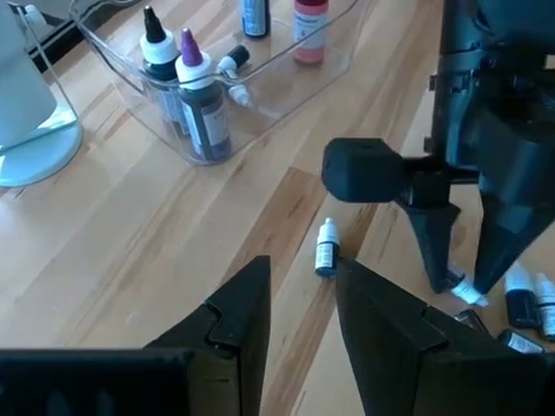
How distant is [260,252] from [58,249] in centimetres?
17.1

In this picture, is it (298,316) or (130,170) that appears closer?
(298,316)

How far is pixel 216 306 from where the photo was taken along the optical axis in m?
0.072

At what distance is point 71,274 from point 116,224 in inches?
2.10

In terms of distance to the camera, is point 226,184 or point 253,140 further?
point 253,140

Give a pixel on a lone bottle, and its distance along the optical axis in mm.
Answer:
[325, 247], 288 mm

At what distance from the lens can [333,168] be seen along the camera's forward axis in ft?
0.755

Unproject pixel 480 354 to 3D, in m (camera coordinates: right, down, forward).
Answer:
(0.031, 0.023, 0.057)

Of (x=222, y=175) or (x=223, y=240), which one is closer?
(x=223, y=240)

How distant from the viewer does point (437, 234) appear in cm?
24.1

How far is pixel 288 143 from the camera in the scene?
37.2 centimetres

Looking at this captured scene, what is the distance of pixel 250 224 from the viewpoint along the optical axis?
0.322m

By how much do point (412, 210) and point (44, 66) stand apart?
446mm

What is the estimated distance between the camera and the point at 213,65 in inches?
11.37

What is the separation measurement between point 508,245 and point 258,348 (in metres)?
0.222

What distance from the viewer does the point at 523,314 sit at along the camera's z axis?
258 mm

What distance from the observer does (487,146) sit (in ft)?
0.624

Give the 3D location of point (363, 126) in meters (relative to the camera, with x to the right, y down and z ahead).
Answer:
(0.088, -0.083, 0.383)
